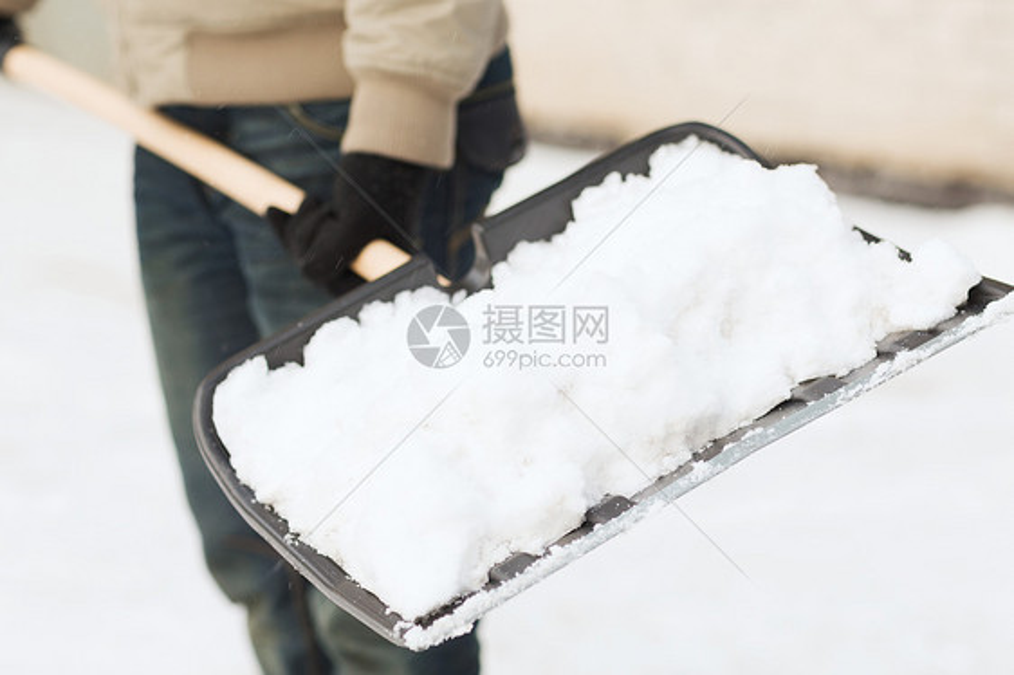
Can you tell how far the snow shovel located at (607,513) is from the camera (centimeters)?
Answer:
~117.7 cm
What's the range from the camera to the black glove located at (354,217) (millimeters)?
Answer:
~1412 mm
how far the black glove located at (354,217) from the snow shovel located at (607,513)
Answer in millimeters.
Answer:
~362 mm
